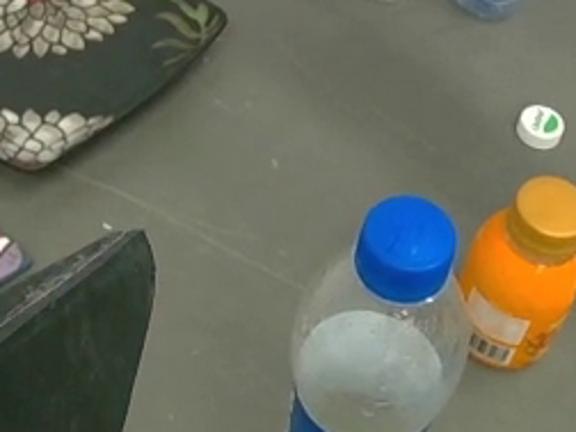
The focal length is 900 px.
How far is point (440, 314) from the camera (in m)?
0.297
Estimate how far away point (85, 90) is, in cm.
59.0
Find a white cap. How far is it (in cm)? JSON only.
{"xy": [540, 124], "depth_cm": 63.6}
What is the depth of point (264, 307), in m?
0.515
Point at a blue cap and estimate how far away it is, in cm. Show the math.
Position in the image: (410, 236)
Opposite edges: (393, 299), (419, 197)
Size in pixels = √((419 − 393)² + (299 − 197)²) = 105 px
Physical size ≈ 3.2 cm
Distance from the camera = focal length × physical size ÷ size in pixels = 900 × 3.2 ÷ 105 = 27.4 cm
